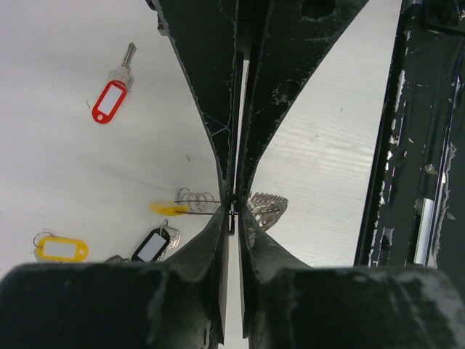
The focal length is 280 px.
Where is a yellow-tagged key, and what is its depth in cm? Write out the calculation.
Location: (55, 249)
Edges: (37, 247), (88, 252)
Size in pixels = √((88 - 37)² + (252 - 247)²) = 51 px
Real size ≈ 4.9 cm
Distance = focal length × real size / size in pixels = 280 × 4.9 / 51 = 26.9 cm
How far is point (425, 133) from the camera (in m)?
0.302
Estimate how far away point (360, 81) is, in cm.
30.5
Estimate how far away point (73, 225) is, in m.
0.284
